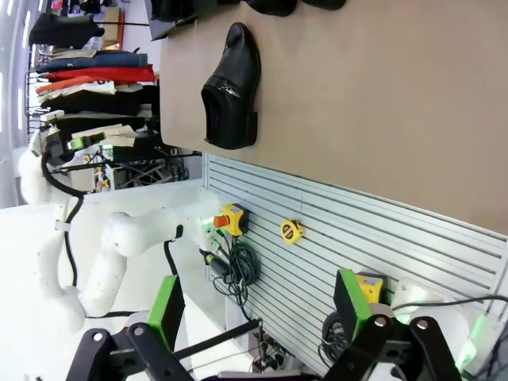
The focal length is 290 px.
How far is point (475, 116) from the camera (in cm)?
26.0
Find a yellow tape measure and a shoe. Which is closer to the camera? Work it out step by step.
Yellow tape measure: at (291, 232), depth ≈ 73.5 cm
Shoe: at (228, 93), depth ≈ 52.5 cm
Depths: 52.5 < 73.5
Closer: shoe
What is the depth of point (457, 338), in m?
0.388
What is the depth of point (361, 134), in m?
0.400
